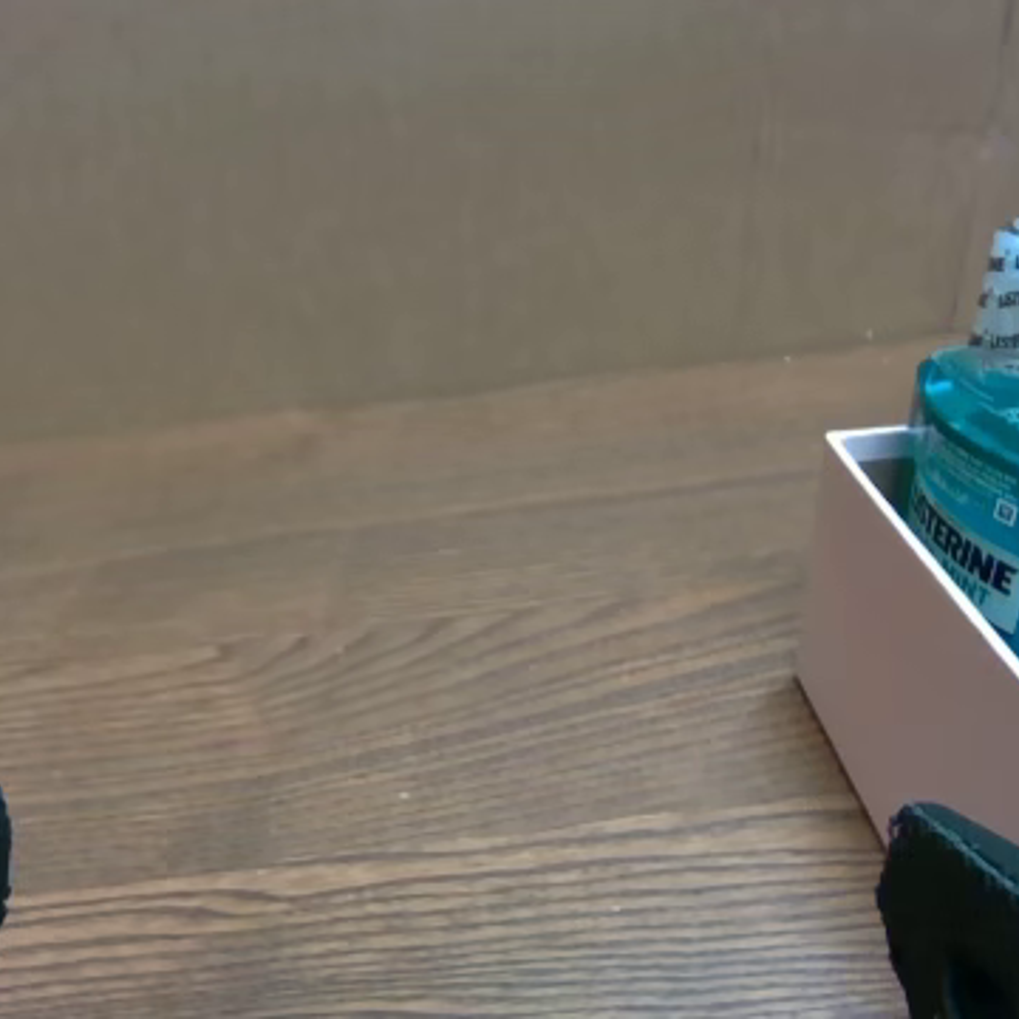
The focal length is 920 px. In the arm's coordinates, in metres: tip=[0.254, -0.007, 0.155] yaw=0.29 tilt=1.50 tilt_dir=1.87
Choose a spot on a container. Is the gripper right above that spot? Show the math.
Container: pixel (924, 680)
Where the gripper would land: below the image
Offset right in the image ≈ 0.119 m
Offset up in the image ≈ 0.120 m
Image right, in the arm's axes = (cos(yaw), sin(yaw)) = (cos(0.29), sin(0.29)) = (0.958, 0.286)
Image up, in the arm's axes = (-sin(yaw), cos(yaw)) = (-0.286, 0.958)
Move = offset right × image right + offset up × image up = 0.119 × (0.958, 0.286) + 0.120 × (-0.286, 0.958) = (0.080, 0.149) m
Goal = tip + move = (0.254, -0.007) + (0.080, 0.149) = (0.334, 0.142) m
Length of the move = √(0.080² + 0.149²) = 0.169 m
Lined up (within 0.02 m)? 0.169 ≥ 0.02, so no
